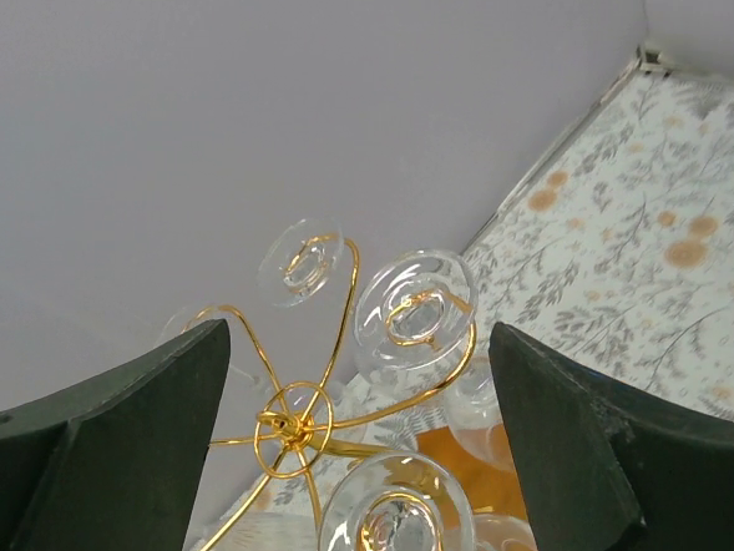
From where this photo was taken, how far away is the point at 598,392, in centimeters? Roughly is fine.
9 centimeters.
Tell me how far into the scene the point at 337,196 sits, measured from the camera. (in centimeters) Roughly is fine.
58 centimeters.
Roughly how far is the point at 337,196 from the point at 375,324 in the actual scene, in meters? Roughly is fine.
0.35 meters.
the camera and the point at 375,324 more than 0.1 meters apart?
Yes.
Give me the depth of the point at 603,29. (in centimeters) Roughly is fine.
70 centimeters.
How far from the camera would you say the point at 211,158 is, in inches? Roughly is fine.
19 inches.
